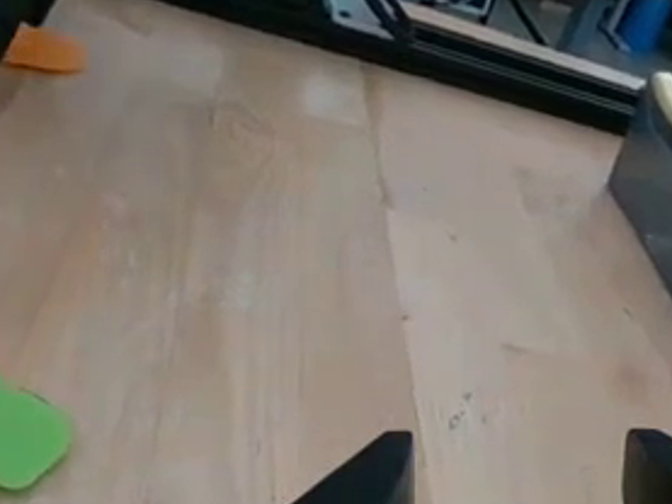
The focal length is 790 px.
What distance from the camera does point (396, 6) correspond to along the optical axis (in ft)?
1.977

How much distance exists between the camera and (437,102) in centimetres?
57.9

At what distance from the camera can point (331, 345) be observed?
1.054ft

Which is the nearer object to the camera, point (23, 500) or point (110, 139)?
point (23, 500)

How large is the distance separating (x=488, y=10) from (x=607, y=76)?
5.085 ft

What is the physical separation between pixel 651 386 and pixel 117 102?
1.012 ft

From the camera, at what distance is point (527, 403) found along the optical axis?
0.322 metres

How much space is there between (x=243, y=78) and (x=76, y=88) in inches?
4.26

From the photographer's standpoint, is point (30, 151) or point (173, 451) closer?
point (173, 451)

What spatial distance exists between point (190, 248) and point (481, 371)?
0.136m

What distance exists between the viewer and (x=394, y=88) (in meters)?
0.575

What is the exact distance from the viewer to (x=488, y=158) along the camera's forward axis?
52.2 centimetres

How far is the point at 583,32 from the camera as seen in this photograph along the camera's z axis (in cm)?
252.9

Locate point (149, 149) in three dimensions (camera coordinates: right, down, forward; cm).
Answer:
(-8.9, -4.9, 40.9)

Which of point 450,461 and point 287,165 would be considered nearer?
point 450,461

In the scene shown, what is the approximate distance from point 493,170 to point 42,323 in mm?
308

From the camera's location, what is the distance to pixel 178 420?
26.8cm

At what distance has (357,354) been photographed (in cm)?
32.1

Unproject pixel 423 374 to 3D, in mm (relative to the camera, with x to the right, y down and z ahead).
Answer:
(37, 51, 322)

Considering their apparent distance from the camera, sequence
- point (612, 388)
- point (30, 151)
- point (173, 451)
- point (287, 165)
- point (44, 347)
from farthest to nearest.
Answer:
point (287, 165) > point (30, 151) > point (612, 388) > point (44, 347) > point (173, 451)

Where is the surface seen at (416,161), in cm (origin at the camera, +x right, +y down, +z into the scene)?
(5.0, -5.5, 48.6)

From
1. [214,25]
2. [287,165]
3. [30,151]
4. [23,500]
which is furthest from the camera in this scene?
[214,25]

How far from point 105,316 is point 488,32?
52.4cm
